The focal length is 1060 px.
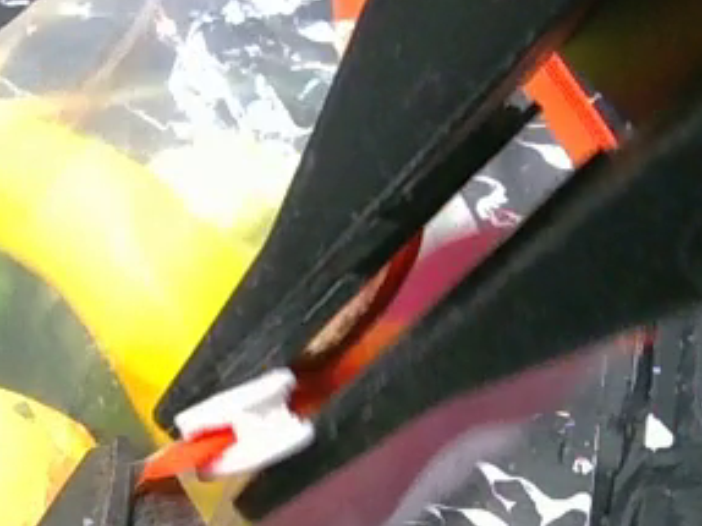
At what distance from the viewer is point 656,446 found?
1.303 ft

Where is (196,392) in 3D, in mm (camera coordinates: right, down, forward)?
(-21, 17, 138)

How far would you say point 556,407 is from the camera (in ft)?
1.30

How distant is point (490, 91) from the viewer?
0.346 ft

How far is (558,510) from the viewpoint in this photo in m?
0.37

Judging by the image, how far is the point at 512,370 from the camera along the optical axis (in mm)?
121

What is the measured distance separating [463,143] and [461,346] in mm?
23

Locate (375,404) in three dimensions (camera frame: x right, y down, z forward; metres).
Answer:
(0.002, 0.017, 0.129)

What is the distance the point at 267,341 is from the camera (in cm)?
13.2

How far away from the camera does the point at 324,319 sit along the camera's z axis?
13.1 centimetres

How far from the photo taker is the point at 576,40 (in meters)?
0.11

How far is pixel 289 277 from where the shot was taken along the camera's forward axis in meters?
0.12

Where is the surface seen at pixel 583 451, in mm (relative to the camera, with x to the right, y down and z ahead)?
(79, 67, 388)
